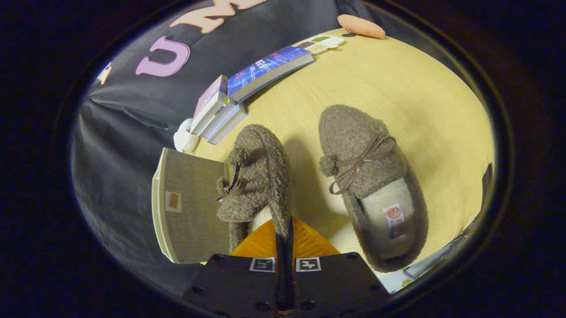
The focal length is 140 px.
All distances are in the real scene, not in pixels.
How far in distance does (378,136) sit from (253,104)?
359 mm

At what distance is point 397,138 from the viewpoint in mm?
166

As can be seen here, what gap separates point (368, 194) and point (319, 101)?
0.728 feet

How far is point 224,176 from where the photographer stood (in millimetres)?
346

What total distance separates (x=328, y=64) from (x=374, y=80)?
13.7cm

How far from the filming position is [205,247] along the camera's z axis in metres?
0.194

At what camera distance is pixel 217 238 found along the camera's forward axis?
0.229 m

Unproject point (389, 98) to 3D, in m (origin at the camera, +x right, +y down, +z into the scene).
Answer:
(0.178, -0.132, 0.177)

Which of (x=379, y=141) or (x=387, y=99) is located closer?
(x=379, y=141)

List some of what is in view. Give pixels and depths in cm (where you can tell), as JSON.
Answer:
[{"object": "grey fabric storage box", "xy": [190, 207], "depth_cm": 21.8}, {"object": "fuzzy brown shoe", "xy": [256, 176], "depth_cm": 12.9}, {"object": "yellow table", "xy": [433, 115]}, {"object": "longer blue book", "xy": [269, 70], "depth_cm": 29.5}]

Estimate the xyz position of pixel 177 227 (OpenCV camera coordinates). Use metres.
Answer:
(-0.184, 0.122, 0.173)

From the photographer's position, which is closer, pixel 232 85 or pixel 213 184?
pixel 213 184

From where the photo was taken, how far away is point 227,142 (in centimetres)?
39.7

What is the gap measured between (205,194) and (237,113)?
0.253 metres

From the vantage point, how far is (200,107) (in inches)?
15.76

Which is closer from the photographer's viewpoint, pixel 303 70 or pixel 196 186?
pixel 196 186

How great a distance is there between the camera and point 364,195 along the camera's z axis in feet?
0.413

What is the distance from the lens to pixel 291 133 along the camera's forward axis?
275 mm
